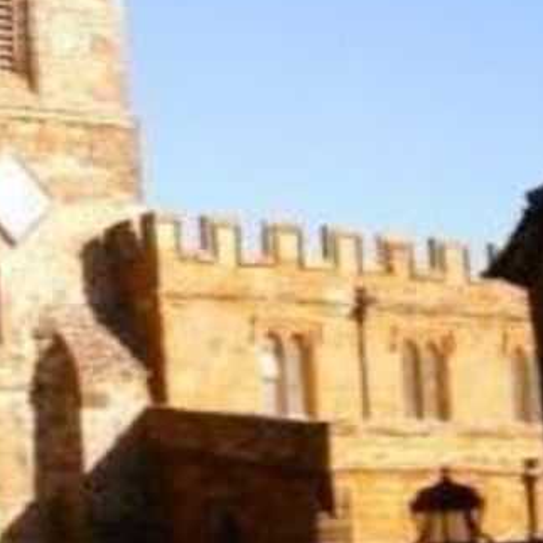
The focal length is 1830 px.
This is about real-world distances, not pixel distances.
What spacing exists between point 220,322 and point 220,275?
2.96ft

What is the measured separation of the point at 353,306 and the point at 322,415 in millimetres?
2294

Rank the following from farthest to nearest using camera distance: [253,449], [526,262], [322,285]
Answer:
[322,285] → [253,449] → [526,262]

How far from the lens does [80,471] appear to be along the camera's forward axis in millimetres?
30253

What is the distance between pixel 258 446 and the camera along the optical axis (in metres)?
28.7

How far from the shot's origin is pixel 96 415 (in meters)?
30.5

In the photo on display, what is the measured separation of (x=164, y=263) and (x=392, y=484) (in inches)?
291

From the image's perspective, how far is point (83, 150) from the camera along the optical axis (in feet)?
108

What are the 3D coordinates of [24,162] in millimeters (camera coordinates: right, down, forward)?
(-4394, -1936, 32332)

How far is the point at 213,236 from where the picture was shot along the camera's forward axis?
33.7 meters

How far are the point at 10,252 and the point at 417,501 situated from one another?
52.5ft

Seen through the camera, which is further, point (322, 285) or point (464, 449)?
point (322, 285)

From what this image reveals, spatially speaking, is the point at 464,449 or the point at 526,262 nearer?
the point at 526,262

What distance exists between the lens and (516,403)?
126 ft

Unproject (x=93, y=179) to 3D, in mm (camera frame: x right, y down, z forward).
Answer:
(-3232, -1671, 33126)

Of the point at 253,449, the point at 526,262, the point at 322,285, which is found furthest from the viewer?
the point at 322,285

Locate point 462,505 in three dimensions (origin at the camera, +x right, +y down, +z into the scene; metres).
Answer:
(1.72, 2.11, 16.81)

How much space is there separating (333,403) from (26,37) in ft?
29.7

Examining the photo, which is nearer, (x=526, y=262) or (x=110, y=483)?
(x=526, y=262)

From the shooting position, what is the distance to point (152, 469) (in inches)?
1213

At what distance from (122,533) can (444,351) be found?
30.6 feet

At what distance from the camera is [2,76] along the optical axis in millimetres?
32877

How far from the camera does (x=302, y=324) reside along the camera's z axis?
34.9m
